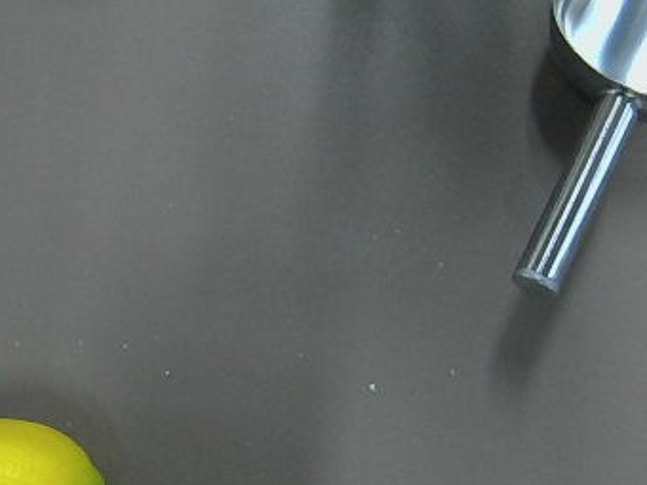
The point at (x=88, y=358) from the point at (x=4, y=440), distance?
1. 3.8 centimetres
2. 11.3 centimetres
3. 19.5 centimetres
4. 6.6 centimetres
4.
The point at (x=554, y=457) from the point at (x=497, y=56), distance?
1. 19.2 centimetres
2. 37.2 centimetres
1.
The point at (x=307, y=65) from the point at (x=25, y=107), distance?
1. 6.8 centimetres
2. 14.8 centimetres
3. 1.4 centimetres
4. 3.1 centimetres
2.
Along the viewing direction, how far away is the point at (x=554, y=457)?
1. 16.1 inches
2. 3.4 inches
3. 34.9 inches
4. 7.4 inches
1.
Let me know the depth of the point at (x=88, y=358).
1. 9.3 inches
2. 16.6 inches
2.
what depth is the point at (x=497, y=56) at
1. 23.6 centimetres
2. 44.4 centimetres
2.
